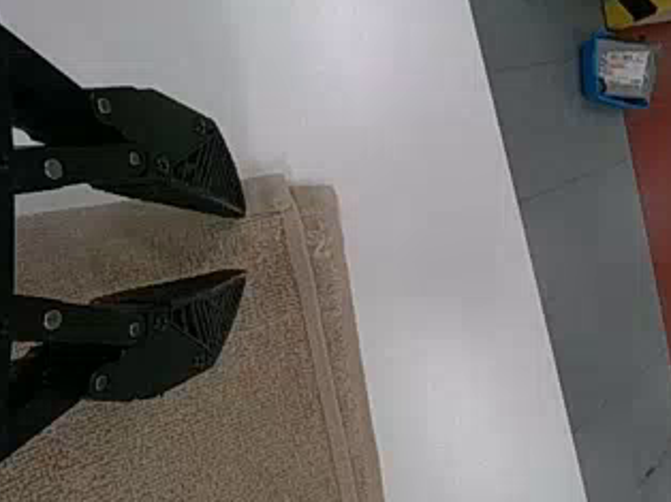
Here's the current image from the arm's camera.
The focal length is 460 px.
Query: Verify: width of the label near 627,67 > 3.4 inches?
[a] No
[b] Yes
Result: [b]
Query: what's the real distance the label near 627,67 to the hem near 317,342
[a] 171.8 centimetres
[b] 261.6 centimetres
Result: [a]
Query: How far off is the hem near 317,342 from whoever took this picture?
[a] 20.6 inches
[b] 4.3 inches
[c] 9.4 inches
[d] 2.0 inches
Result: [c]
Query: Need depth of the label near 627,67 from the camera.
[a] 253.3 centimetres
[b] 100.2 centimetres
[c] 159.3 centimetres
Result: [c]
